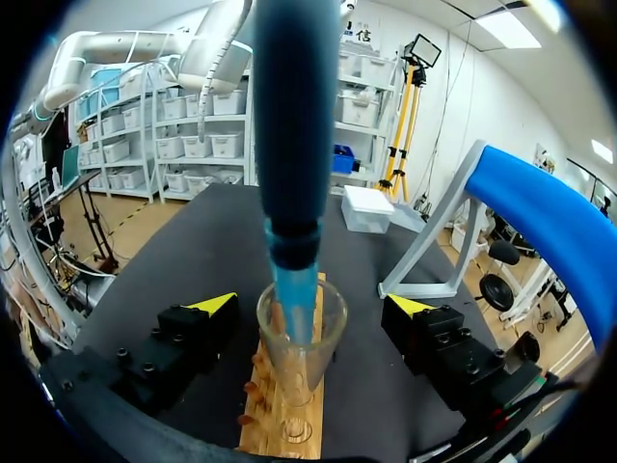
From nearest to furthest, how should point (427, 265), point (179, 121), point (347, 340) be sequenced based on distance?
point (347, 340) → point (427, 265) → point (179, 121)

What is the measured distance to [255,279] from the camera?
1.028 ft

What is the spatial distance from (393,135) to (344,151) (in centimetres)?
56.9

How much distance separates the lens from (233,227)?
16.86 inches

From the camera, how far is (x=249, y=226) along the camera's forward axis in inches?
17.29

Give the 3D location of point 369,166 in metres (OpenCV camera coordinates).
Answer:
(0.578, -0.603, 1.955)

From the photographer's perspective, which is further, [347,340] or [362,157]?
[362,157]

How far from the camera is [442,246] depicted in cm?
189.8

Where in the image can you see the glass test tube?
(301, 358)

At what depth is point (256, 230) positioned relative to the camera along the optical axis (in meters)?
0.429

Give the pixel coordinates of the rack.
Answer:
[290,424]

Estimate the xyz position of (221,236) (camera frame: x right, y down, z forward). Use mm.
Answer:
(-190, 23, 393)

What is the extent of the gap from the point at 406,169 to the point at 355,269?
223.2cm

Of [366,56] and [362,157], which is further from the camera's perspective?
[362,157]

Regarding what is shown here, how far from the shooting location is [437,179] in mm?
2229

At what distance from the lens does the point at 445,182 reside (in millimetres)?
2242

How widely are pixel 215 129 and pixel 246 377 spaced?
2.411 m

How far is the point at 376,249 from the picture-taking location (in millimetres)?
417

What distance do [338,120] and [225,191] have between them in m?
1.321
